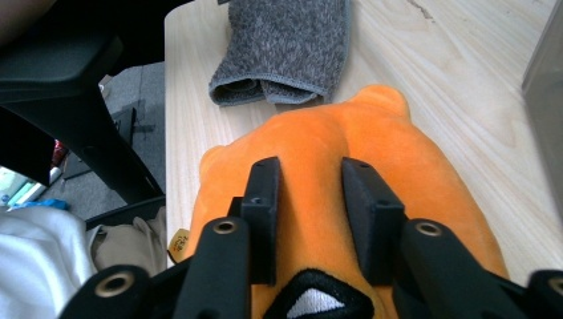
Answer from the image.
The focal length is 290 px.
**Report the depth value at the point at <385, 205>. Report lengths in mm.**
Looks like 73 millimeters.

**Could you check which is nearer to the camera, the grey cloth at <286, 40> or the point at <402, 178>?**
The closer one is the point at <402, 178>.

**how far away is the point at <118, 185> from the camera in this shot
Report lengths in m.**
Maybe 0.453 meters.

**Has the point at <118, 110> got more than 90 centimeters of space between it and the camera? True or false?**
True.

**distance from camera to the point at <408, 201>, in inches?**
Around 3.9 inches.

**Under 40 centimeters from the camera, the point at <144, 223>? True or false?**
True.

